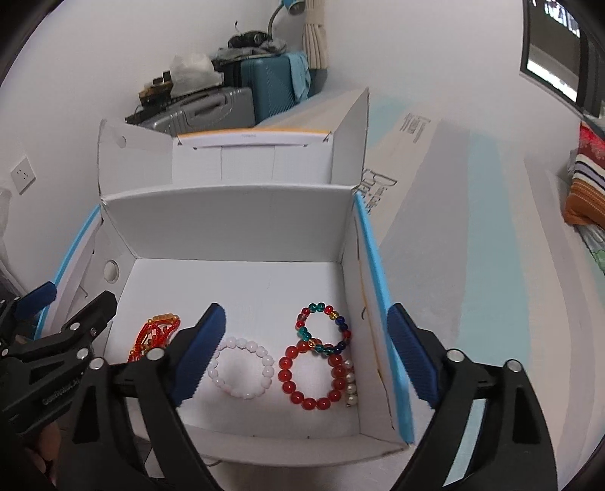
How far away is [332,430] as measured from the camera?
17.8 centimetres

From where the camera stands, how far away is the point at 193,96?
0.61m

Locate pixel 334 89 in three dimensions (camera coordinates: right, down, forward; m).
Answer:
(0.135, -0.817, 1.012)

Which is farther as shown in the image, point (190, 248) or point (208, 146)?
point (208, 146)

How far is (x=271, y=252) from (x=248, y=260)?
0.123ft

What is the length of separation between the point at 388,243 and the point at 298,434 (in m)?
0.29

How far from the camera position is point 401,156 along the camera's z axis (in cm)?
59.8

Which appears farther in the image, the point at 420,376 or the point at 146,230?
the point at 146,230

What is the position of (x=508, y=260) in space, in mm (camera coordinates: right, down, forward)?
(395, 27, 334)

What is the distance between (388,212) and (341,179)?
0.13 m

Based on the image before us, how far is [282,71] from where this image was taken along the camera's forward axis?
78.8 cm

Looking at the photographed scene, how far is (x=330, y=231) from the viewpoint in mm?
277

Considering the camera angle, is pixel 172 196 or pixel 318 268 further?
pixel 318 268

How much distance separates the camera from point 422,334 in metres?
0.08

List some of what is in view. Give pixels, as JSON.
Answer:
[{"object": "pale pink bead bracelet", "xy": [242, 368]}, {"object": "red bead bracelet", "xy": [314, 378]}]

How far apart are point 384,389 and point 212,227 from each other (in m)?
0.25

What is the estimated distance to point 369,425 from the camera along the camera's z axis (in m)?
0.15

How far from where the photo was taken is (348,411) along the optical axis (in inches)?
7.52
